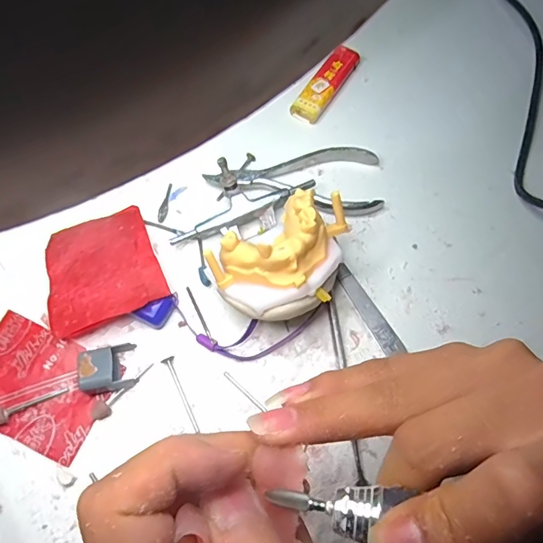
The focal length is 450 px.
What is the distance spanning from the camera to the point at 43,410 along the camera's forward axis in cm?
25.4

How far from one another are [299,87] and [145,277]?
19.7 centimetres

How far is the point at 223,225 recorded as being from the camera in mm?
294

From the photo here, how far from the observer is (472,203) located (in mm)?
320

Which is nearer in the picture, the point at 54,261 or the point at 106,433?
the point at 106,433

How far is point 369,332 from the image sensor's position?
27.7 cm

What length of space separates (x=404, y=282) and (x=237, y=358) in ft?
0.39

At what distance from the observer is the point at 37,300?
28.1 cm

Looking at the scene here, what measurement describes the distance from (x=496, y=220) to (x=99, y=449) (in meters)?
0.29

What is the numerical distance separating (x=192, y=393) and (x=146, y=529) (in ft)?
0.47

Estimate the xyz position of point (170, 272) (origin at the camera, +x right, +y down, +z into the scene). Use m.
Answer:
(-0.065, 0.001, 0.291)

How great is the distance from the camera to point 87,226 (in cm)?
30.2

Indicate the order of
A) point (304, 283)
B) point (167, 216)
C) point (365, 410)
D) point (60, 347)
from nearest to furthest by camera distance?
1. point (365, 410)
2. point (304, 283)
3. point (60, 347)
4. point (167, 216)

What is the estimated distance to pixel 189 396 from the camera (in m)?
0.26

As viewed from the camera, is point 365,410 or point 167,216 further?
point 167,216

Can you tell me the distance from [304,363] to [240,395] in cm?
4.1

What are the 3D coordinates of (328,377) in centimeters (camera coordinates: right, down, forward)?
(2.1, 4.0, 17.2)

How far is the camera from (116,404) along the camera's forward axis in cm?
25.7

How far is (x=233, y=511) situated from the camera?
0.443 ft

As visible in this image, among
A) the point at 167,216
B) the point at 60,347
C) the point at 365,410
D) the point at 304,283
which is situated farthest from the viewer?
the point at 167,216

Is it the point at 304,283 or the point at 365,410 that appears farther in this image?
the point at 304,283

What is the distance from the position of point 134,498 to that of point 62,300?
0.591 ft

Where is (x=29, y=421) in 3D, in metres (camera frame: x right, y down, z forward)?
(-0.134, 0.083, 0.251)
